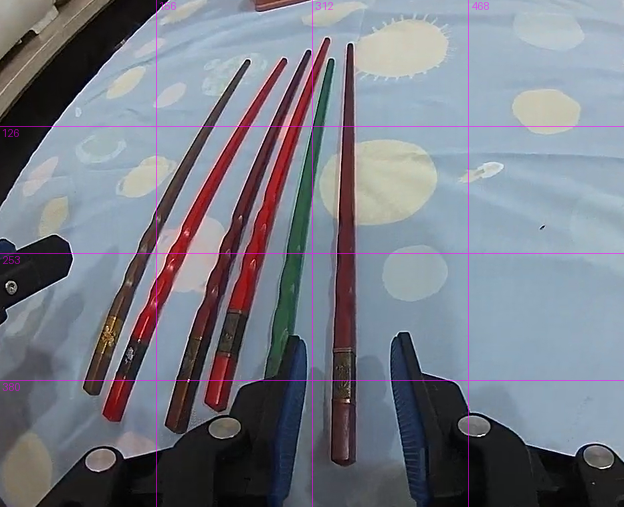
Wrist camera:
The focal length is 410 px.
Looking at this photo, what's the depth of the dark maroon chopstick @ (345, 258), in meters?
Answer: The z-distance from the camera to the dark maroon chopstick @ (345, 258) is 0.165 m.
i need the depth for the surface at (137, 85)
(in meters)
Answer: The surface at (137, 85) has a depth from the camera of 0.329 m.
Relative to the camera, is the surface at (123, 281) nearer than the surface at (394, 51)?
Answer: yes
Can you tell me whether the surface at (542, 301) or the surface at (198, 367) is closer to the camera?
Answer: Between the surface at (542, 301) and the surface at (198, 367), the one closer to the camera is the surface at (542, 301).
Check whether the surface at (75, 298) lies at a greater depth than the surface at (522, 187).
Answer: yes
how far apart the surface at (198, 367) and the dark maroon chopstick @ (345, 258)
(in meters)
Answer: Measured in 3D, the distance from the surface at (198, 367) to the dark maroon chopstick @ (345, 258) is 0.074 m.
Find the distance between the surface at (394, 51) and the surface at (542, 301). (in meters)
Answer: The 3D distance between the surface at (394, 51) and the surface at (542, 301) comes to 0.179 m.
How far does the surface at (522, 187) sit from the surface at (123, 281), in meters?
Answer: The estimated distance from the surface at (522, 187) to the surface at (123, 281) is 0.196 m.
